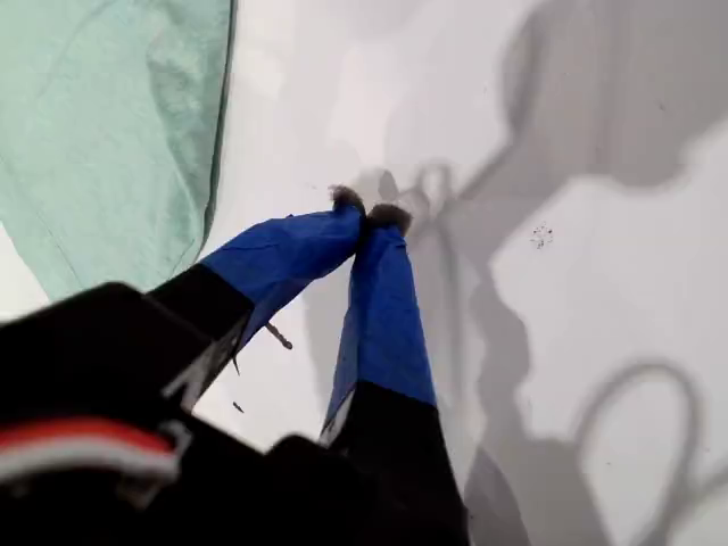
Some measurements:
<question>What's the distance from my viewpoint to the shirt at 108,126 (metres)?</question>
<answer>0.271 m</answer>
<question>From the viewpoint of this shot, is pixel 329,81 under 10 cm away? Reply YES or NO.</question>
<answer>NO</answer>
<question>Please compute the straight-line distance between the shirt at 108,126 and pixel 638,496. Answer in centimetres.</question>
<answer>26.8 cm</answer>
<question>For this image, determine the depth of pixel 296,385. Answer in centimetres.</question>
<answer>23.9 cm</answer>
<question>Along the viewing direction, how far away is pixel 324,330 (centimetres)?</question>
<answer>22.7 cm</answer>
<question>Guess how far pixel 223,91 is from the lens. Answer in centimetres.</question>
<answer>23.8 cm</answer>
